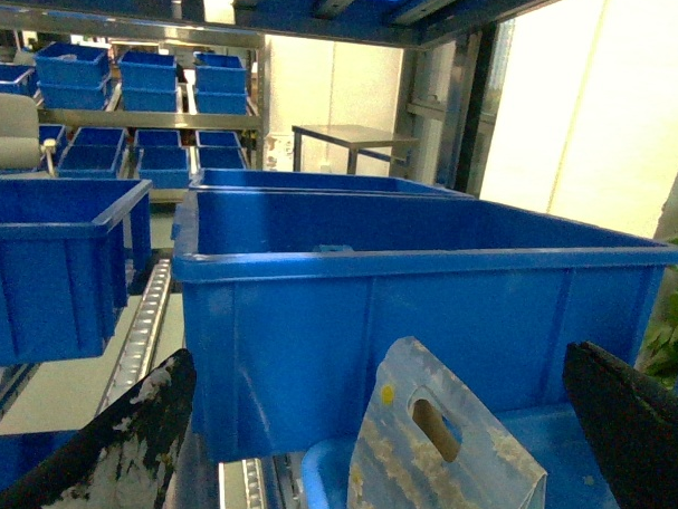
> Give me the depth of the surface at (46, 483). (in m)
Estimated at 0.063 m.
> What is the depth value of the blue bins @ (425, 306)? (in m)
Depth: 0.356 m.
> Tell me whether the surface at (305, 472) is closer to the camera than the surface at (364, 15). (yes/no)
Yes.
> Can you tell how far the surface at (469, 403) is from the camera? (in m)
Depth: 0.212 m.
